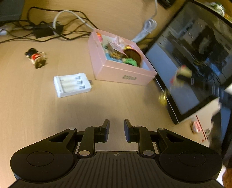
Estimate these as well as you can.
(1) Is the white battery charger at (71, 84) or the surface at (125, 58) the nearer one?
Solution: That would be the white battery charger at (71, 84).
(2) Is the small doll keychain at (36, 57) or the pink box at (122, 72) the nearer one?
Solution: That would be the small doll keychain.
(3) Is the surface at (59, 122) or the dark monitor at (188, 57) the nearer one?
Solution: That would be the surface at (59, 122).
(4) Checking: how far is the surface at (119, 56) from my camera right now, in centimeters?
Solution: The camera is 33 cm from the surface at (119, 56).
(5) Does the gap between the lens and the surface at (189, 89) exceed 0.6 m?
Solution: no
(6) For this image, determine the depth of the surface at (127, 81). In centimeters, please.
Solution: That's 33 cm.
